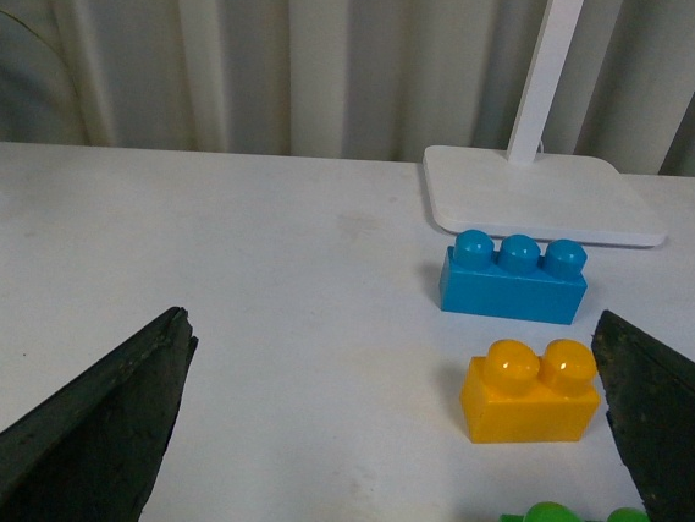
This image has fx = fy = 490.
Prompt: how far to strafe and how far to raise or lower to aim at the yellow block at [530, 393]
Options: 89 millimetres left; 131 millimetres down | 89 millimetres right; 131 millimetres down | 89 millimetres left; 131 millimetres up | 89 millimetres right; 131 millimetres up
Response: 89 millimetres right; 131 millimetres down

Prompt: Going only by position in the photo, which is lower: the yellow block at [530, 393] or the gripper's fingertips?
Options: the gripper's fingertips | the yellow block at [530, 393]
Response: the yellow block at [530, 393]

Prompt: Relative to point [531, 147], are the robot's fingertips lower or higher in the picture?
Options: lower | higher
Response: lower

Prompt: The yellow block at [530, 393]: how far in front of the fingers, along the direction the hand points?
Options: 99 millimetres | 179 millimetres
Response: 99 millimetres

